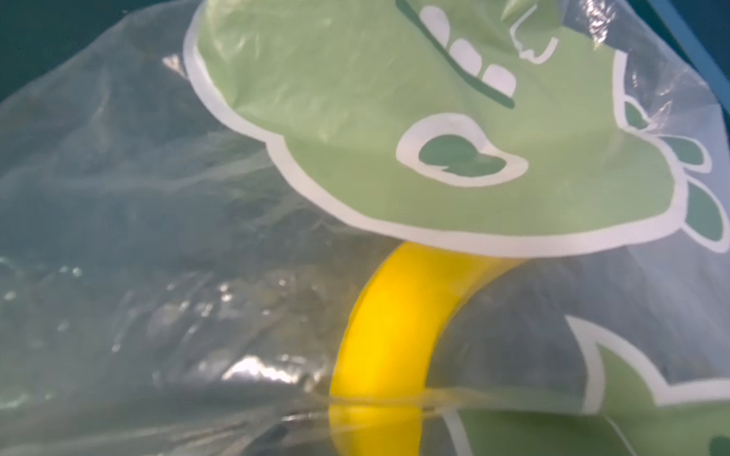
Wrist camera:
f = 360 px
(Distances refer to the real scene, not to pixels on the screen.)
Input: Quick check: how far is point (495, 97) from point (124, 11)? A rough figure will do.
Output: 185 millimeters
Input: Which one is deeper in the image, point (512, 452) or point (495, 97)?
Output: point (495, 97)
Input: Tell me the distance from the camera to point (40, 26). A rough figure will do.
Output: 184 millimeters
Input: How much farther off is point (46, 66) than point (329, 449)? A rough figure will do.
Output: 80 millimeters
